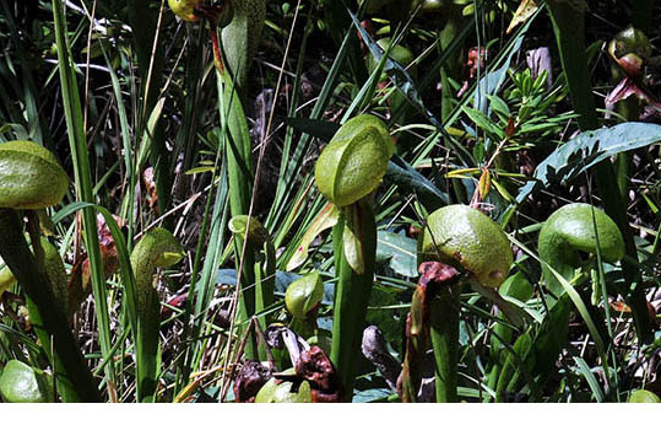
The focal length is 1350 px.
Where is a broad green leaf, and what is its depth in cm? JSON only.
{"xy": [595, 151], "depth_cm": 117.5}
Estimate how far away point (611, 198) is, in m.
1.282
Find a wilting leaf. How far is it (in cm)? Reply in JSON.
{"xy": [312, 234], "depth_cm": 103.6}
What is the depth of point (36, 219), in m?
0.992
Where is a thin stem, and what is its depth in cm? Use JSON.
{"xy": [80, 160], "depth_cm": 111.4}
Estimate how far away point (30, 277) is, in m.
0.990
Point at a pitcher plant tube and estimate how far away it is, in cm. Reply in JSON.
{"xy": [565, 7], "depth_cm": 119.8}
